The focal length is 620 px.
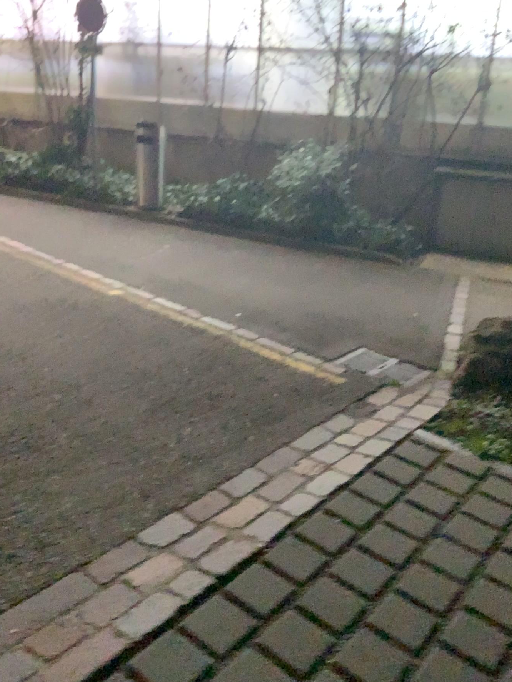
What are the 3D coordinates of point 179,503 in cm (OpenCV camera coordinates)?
(-30, 63, 242)

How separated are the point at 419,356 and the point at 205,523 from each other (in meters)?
2.36

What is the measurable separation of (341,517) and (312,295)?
2747 mm

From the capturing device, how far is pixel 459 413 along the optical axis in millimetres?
3377

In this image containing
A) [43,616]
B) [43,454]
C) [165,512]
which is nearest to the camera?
[43,616]

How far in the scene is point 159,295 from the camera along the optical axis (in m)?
4.81

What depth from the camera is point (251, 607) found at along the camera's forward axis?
6.24 feet

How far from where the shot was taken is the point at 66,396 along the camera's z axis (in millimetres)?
3129

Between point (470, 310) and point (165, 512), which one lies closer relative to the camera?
point (165, 512)

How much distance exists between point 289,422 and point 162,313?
170cm

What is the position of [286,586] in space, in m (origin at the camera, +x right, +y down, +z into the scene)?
(0.10, 0.79, 2.00)

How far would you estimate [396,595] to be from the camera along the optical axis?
2.02 metres

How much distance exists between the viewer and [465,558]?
7.33 ft

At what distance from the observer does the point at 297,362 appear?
3.86 m

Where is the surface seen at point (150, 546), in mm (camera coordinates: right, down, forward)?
(-364, 710, 2147)

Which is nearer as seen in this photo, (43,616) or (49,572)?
(43,616)

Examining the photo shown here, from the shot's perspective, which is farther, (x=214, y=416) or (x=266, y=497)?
(x=214, y=416)

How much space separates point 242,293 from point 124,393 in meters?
1.89

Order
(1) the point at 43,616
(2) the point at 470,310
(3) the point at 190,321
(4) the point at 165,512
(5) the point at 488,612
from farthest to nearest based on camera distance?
(2) the point at 470,310 > (3) the point at 190,321 > (4) the point at 165,512 > (5) the point at 488,612 > (1) the point at 43,616

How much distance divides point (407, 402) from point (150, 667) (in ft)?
7.22

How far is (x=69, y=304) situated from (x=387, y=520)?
298 centimetres

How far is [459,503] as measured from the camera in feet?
8.36

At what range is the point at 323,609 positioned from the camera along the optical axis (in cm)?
192
